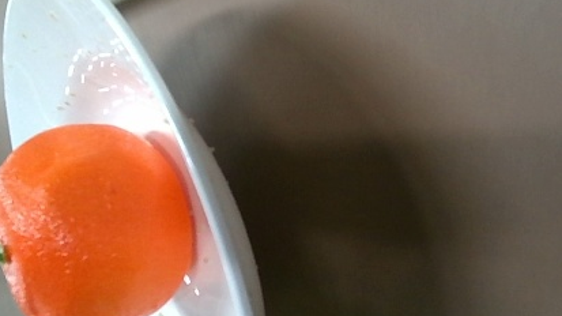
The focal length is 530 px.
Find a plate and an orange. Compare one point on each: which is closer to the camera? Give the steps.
Plate: pixel (79, 68), depth ≈ 21.3 cm
Orange: pixel (94, 232), depth ≈ 17.0 cm
Depths: 17.0 < 21.3
Closer: orange
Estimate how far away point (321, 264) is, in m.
0.195
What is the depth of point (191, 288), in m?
0.215
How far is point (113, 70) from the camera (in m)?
0.200
